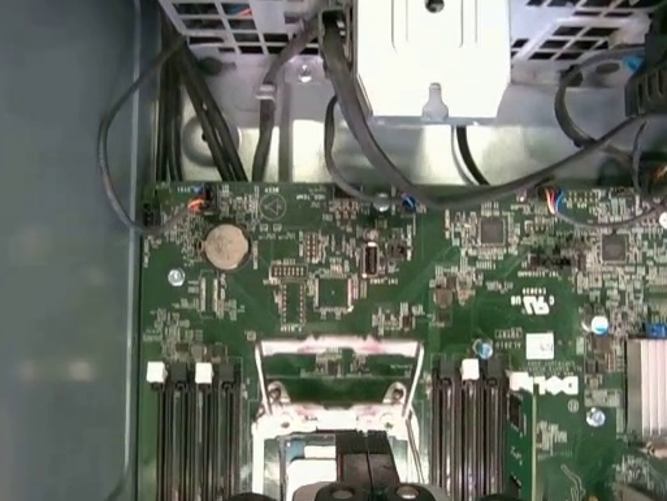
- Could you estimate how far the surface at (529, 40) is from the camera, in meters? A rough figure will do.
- 0.23 meters
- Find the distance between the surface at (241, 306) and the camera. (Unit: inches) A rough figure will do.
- 9 inches
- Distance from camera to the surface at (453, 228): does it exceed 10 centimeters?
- yes
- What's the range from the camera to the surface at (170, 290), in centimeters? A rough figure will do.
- 24 centimeters
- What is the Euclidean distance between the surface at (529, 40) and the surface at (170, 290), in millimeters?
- 198 millimeters
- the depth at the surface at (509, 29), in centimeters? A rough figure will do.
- 16 centimeters
